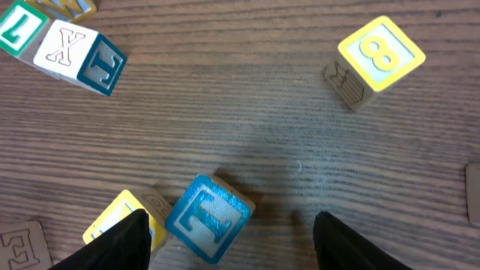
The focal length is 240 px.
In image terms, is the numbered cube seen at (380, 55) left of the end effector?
No
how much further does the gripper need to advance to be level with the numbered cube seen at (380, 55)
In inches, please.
1.6 inches
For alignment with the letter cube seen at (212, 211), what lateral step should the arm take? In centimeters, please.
Left: 1.0 centimeters
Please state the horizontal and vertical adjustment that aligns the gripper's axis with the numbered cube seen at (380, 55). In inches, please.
Right: 2.5 inches, then up: 2.3 inches
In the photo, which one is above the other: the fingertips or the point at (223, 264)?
The fingertips
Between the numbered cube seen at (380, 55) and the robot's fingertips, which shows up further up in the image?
The numbered cube seen at (380, 55)
